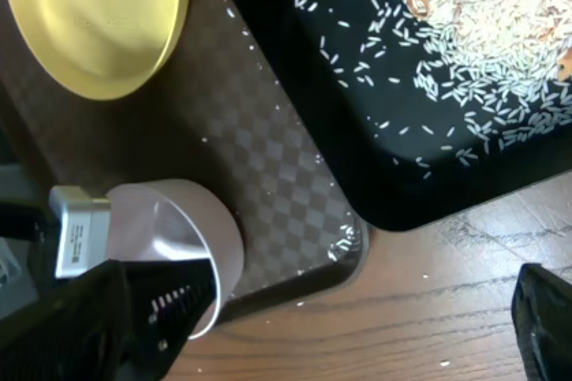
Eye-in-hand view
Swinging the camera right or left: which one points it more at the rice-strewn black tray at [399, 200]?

right

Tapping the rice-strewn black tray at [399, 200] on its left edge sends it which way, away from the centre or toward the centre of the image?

away from the centre

